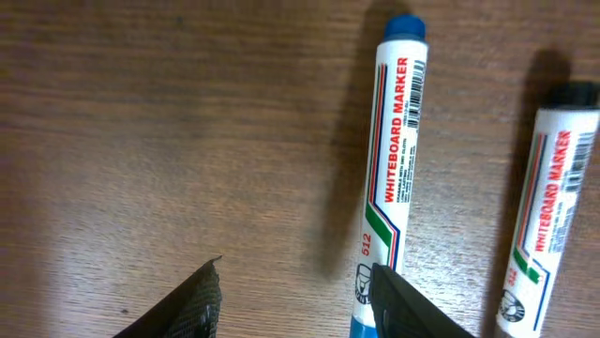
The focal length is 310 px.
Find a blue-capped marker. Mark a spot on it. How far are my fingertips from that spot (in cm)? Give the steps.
Where the fingertips would meet: pixel (296, 279), depth ~ 9.5 cm
Blue-capped marker: pixel (403, 48), depth ~ 9.5 cm
Ahead = object depth - fingertip depth = 9.5 - 9.5 = 0.0 cm
Right of the fingertips ~ 3.4 cm
Down from the fingertips ~ -7.2 cm
Distance = sqrt(ahead**2 + right**2 + down**2) = sqrt(0.0**2 + 3.4**2 + (-7.2)**2) = 8.0 cm
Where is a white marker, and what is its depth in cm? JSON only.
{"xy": [567, 118], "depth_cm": 9.7}
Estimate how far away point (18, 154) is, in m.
0.135
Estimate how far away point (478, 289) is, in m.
0.136
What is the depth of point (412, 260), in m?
0.135
